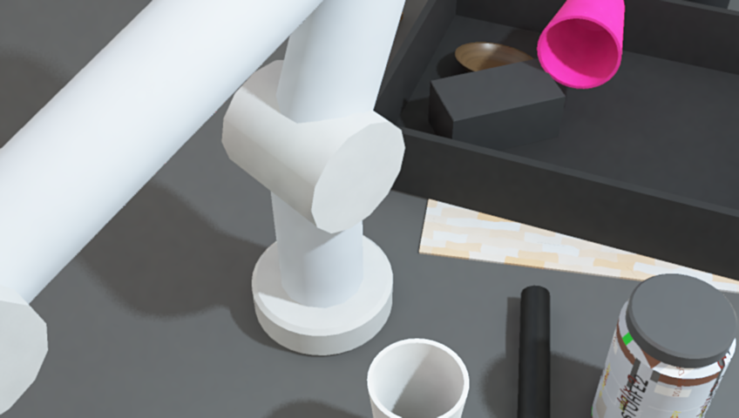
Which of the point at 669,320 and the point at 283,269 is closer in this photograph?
the point at 669,320

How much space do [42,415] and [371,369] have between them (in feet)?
0.94

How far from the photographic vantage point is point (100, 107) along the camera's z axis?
0.51 m

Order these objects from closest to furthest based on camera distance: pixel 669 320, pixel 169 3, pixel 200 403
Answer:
pixel 169 3
pixel 669 320
pixel 200 403

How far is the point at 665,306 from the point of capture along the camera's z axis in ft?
2.10

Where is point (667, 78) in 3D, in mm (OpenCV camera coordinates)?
(321, -140, 1023)

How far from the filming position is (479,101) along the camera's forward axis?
3.008 ft

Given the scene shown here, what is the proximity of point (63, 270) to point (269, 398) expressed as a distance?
0.24 m

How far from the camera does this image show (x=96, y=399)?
759 millimetres

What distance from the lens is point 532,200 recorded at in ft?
2.81

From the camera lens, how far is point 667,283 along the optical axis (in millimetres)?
653

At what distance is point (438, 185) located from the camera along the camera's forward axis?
888 millimetres

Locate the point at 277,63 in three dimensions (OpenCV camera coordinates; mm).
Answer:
(-66, -106, 687)

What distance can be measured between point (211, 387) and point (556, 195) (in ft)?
1.12

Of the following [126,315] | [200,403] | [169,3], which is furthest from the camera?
[126,315]

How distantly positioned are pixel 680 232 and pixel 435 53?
363mm

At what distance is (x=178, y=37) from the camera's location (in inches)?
20.40

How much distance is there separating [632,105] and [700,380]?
1.416ft

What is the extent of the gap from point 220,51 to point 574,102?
0.56m

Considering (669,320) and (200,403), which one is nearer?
(669,320)

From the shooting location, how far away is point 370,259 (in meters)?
0.81

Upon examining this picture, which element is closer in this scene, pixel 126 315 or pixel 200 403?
pixel 200 403

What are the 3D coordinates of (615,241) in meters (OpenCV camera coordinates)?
(0.221, 0.029, 0.855)
